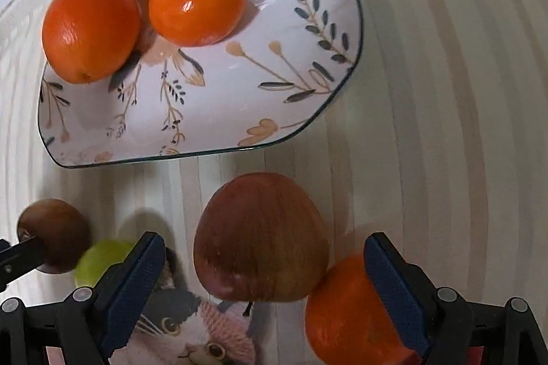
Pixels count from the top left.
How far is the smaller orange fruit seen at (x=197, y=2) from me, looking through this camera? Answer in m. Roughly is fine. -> ~0.14 m
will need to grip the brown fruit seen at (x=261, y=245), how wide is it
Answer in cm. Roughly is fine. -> ~6 cm
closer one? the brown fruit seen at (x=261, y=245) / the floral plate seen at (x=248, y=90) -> the brown fruit
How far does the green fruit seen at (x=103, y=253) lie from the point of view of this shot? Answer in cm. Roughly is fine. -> ~15 cm
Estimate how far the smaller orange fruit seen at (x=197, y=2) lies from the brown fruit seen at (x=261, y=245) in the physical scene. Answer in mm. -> ~127 mm
